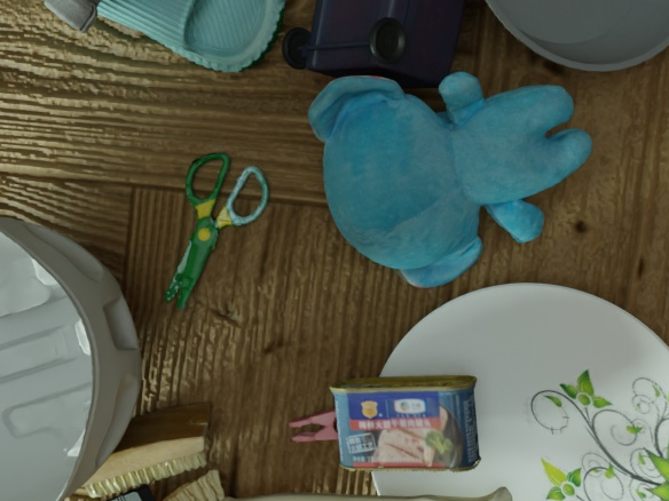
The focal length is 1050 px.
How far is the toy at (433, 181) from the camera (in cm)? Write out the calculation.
Edge pixels: (319, 140), (592, 140)
Physical size across the view ≈ 18.8 cm
Apparent size = 592 - 319 = 273 px
Depth = focal length · physical size / apparent size = 1050 · 18.8 / 273 = 72.3 cm
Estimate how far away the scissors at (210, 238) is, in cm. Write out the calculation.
Edge pixels: (210, 153), (182, 309)
Physical size across the view ≈ 12.2 cm
Apparent size = √((210 - 182)² + (309 - 153)²) = 158 px
Depth = focal length · physical size / apparent size = 1050 · 12.2 / 158 = 81.1 cm
